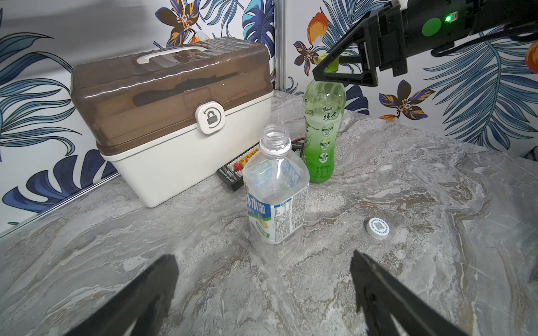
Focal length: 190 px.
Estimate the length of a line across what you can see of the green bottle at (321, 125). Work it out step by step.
Real size ≈ 18.3 cm
Opposite edges: (316, 183), (326, 81)
Size in pixels = √((326 − 316)² + (183 − 81)²) = 102 px
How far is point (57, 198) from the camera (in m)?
0.392
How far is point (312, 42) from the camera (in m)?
0.667
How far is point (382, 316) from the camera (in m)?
0.076
